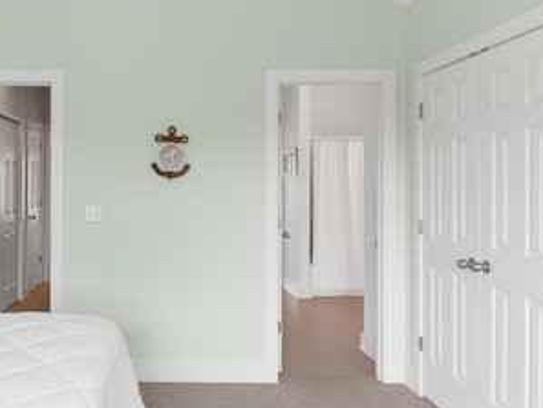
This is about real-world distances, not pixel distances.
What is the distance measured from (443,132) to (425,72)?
0.44m

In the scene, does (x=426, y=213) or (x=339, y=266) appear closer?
(x=426, y=213)

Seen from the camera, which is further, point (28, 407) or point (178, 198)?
point (178, 198)

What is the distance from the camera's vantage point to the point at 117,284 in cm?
367

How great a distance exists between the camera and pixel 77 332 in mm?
2277

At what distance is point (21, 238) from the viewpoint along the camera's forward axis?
19.0 ft

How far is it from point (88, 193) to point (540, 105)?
8.28 feet

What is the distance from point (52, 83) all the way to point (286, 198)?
13.2ft

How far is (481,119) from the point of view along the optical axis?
3081 mm

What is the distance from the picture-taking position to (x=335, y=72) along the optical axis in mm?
3869

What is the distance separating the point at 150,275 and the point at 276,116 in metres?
1.34

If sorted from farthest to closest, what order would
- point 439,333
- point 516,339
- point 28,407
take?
1. point 439,333
2. point 516,339
3. point 28,407

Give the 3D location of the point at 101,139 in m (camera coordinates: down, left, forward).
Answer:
(-0.42, 1.13, 3.60)

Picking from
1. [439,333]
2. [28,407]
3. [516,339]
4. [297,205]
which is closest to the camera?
[28,407]

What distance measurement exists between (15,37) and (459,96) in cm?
272

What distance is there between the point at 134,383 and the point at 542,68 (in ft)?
7.22

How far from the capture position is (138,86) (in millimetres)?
3636

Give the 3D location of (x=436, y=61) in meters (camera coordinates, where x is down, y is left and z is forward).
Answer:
(-0.84, -0.92, 3.52)

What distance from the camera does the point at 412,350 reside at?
392 centimetres

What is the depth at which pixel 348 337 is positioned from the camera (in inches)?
202

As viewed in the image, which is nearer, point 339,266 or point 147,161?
point 147,161

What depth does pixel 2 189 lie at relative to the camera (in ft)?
16.9

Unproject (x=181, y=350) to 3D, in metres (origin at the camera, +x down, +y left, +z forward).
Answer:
(0.96, 0.61, 3.77)
